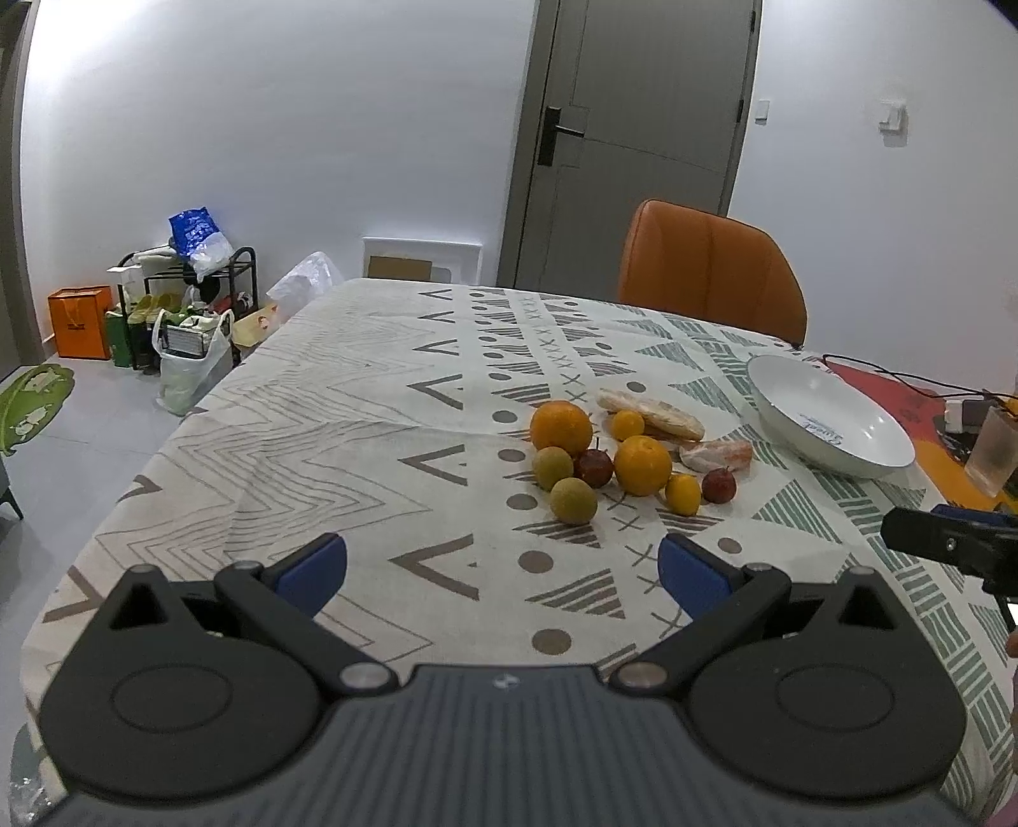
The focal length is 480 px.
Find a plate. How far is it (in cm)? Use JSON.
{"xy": [828, 420], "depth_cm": 42.8}
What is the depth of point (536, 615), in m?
0.209
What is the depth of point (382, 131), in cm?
144.3
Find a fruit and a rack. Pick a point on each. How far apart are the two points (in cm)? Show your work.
Fruit: pixel (641, 460), depth: about 28.4 cm
Rack: pixel (242, 263), depth: about 156.9 cm
Difference in the image plane: about 129.1 cm
Depth difference = 156.9 - 28.4 = 128.5 cm
Distance = sqrt(difference in the image plane^2 + depth difference^2) = sqrt(129.1^2 + 128.5^2) = 182.2 cm
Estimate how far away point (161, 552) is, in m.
0.192
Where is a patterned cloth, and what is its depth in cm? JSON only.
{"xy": [376, 423], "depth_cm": 31.8}
